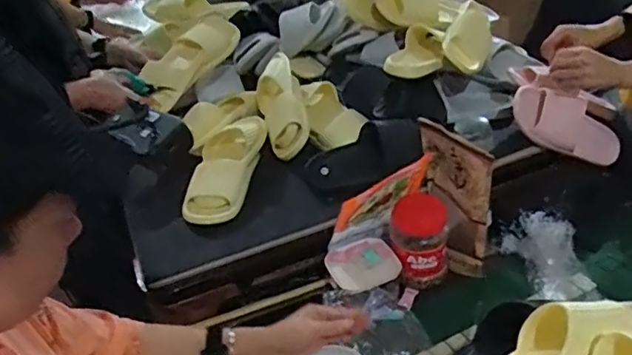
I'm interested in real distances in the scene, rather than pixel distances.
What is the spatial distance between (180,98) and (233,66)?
0.159 metres

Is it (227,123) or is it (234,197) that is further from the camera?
(227,123)

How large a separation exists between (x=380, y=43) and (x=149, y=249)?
62.3 cm

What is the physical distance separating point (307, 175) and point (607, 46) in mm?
606

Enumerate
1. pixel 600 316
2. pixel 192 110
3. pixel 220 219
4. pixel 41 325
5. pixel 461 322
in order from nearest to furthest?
1. pixel 41 325
2. pixel 600 316
3. pixel 461 322
4. pixel 220 219
5. pixel 192 110

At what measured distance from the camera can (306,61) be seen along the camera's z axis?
125.8cm

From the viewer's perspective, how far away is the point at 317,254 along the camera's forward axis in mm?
963

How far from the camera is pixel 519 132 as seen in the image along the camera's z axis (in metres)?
1.077

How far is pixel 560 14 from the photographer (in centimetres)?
160.8

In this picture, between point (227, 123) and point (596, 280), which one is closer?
point (596, 280)

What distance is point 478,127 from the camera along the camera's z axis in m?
0.942

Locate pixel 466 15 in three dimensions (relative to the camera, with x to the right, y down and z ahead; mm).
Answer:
(303, -326, 1139)

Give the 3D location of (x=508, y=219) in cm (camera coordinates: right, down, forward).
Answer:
(33.1, 7.2, 96.9)

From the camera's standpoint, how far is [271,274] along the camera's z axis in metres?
0.930

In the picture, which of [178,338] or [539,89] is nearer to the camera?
[178,338]

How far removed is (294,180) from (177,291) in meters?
0.299

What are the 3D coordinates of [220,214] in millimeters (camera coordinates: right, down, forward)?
(-159, 61, 947)

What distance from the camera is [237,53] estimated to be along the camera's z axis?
123.2cm

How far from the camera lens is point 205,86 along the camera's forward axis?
1210mm

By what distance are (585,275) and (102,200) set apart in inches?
31.40

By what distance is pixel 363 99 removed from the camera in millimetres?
1098

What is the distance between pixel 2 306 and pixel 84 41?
95.3 centimetres

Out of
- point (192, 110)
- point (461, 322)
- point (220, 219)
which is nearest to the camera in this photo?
point (461, 322)
